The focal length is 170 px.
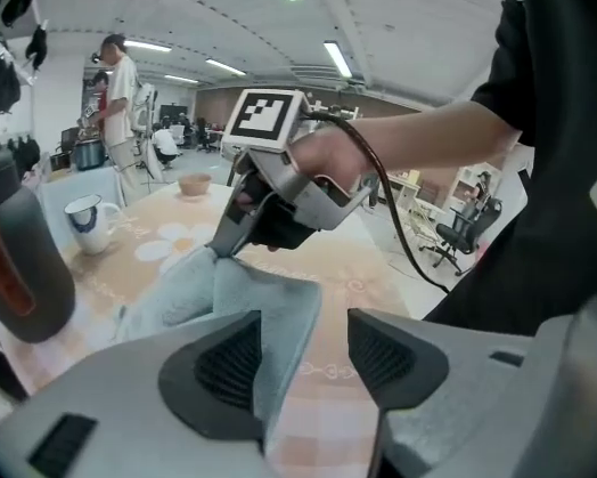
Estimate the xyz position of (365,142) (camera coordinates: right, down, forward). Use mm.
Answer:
(60, -87, 135)

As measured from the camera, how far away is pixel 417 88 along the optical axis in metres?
2.348

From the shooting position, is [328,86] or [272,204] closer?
[272,204]

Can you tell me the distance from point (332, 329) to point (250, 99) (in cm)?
29.2

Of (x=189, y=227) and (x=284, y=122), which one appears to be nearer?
(x=284, y=122)

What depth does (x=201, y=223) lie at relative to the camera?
376mm

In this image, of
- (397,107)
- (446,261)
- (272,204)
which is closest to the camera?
(272,204)

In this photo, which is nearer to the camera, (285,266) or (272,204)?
(272,204)

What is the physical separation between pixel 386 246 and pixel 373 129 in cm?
211.3

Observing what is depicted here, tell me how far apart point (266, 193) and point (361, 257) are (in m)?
0.307

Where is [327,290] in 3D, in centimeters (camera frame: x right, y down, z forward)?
(5.0, 8.9, 29.0)

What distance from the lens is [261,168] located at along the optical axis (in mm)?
134

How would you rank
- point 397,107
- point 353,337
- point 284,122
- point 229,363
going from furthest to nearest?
point 397,107 > point 284,122 > point 353,337 > point 229,363

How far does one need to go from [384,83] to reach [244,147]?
182.45 inches

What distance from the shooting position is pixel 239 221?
0.533 feet

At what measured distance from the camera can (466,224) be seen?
1.557 metres

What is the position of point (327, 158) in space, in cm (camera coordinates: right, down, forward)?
(2.6, -7.3, 14.4)

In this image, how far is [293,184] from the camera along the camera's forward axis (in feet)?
0.457

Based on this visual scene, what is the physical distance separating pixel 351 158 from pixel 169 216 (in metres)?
0.433

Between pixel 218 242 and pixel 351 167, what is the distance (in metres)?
0.155

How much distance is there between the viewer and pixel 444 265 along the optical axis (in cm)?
182.2

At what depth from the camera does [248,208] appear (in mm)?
160

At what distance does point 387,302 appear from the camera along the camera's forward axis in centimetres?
28.5
